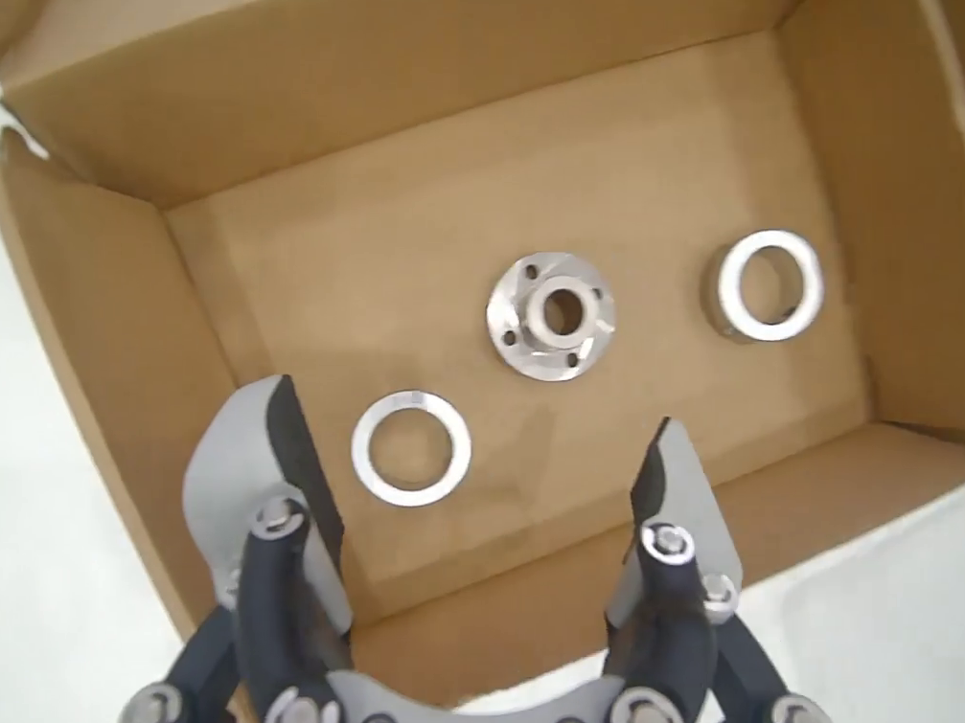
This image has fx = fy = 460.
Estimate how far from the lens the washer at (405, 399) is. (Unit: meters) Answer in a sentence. Looking through the camera, the washer at (405, 399) is about 0.194 m away.
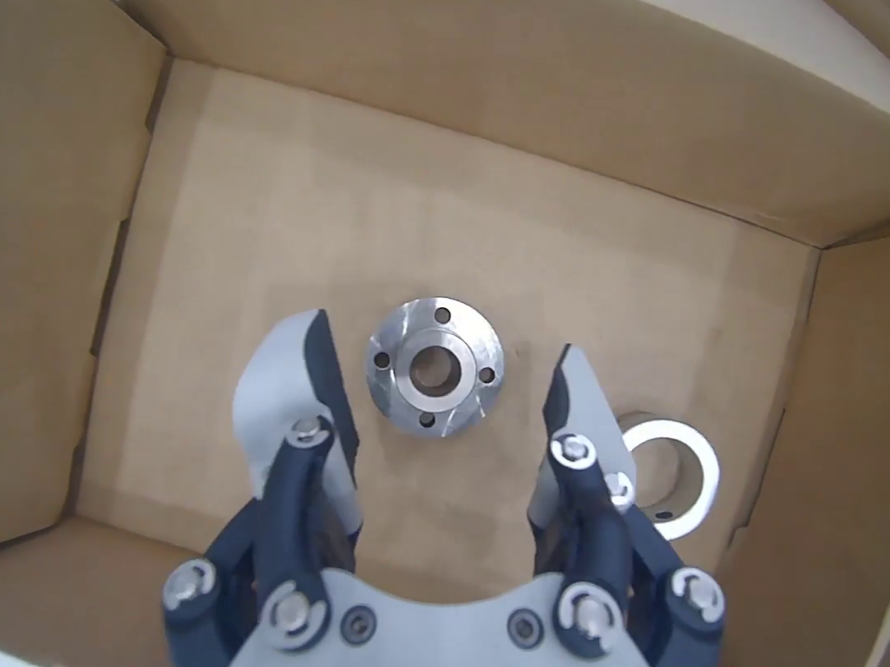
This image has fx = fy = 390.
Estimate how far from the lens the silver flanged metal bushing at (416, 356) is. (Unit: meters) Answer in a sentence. Looking through the camera, the silver flanged metal bushing at (416, 356) is about 0.159 m away.
